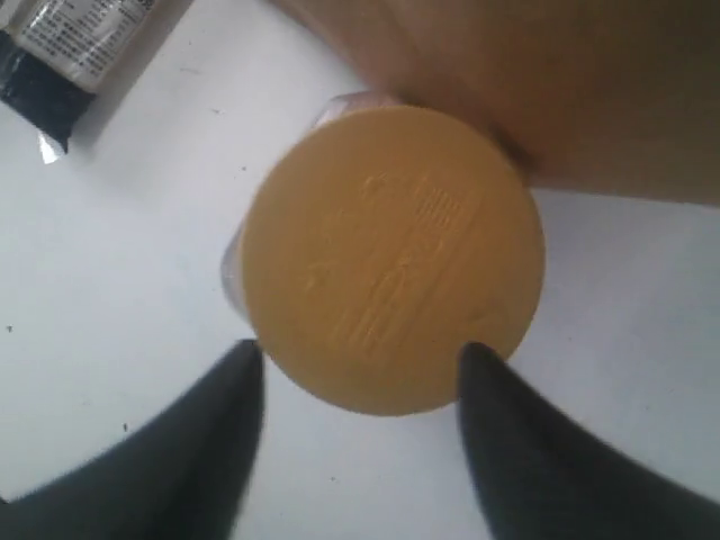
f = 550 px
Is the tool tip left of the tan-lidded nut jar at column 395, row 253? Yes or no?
Yes.
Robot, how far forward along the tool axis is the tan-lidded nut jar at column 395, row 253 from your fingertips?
39 mm.
